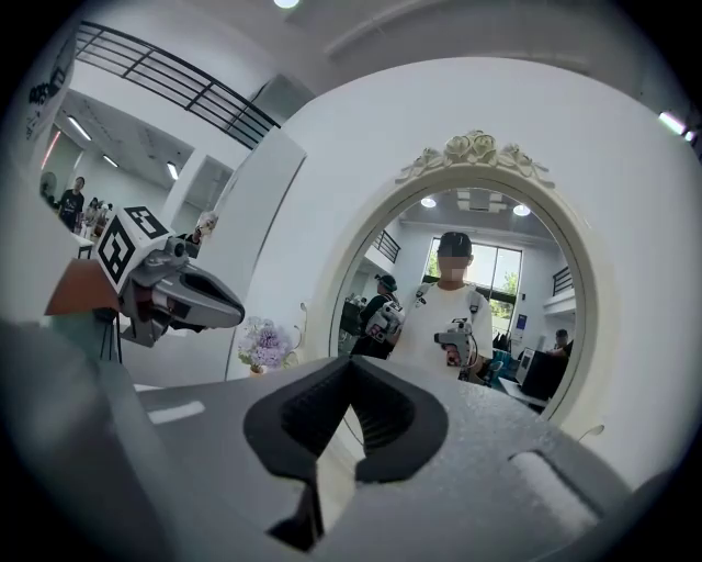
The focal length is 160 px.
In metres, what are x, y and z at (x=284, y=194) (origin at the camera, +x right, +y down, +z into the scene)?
(-0.358, -0.446, 0.810)

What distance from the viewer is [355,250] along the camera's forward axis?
0.369 meters

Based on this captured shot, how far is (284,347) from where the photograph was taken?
40.9 cm

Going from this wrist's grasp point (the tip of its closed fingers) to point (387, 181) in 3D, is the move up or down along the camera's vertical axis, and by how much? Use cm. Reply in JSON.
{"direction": "up", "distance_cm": 27.0}

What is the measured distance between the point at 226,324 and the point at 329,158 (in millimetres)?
691

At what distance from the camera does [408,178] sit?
30.9 cm

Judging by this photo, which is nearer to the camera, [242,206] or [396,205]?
[396,205]

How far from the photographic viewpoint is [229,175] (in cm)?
215.5

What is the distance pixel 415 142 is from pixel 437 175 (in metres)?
0.141

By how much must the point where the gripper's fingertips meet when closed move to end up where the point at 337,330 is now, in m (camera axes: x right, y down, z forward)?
(-0.024, 0.071, 0.264)

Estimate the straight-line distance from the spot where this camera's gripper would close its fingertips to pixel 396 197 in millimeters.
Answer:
334

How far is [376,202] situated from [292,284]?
358 mm

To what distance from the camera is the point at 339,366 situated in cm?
9.7

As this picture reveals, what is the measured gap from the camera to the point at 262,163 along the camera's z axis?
2.221ft

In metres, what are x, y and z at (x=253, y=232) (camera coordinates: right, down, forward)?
(-0.482, -0.224, 0.743)

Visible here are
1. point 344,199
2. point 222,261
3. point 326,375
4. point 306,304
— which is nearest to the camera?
point 326,375

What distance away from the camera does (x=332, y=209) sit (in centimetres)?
47.3

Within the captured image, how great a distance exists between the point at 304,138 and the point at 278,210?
0.632 m

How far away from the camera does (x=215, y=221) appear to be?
68.7cm

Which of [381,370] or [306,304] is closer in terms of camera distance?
[381,370]

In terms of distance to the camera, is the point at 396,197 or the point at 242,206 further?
the point at 242,206

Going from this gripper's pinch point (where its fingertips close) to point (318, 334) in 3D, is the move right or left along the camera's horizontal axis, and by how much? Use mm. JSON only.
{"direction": "left", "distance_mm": 62}

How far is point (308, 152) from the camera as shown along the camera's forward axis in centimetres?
79.9

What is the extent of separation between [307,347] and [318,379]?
0.990 feet

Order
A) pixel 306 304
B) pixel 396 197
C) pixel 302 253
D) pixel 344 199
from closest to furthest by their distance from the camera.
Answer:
1. pixel 396 197
2. pixel 306 304
3. pixel 344 199
4. pixel 302 253

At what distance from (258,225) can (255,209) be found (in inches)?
3.28

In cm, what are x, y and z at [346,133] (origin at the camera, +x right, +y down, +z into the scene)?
(-2.0, -61.9, 58.2)
